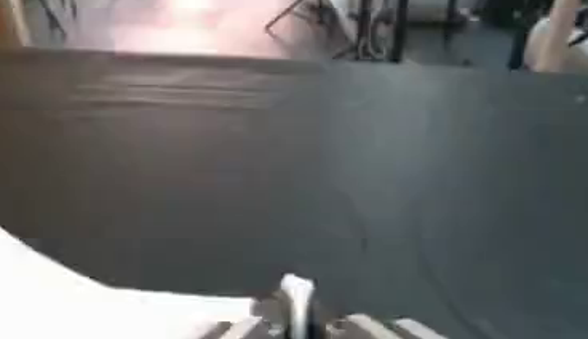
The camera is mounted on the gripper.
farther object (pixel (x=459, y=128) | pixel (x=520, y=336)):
pixel (x=459, y=128)
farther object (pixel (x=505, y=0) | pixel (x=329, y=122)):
pixel (x=505, y=0)
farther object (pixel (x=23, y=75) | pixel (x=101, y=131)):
pixel (x=23, y=75)
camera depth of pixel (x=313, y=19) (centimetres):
371
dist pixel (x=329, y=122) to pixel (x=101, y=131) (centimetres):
16
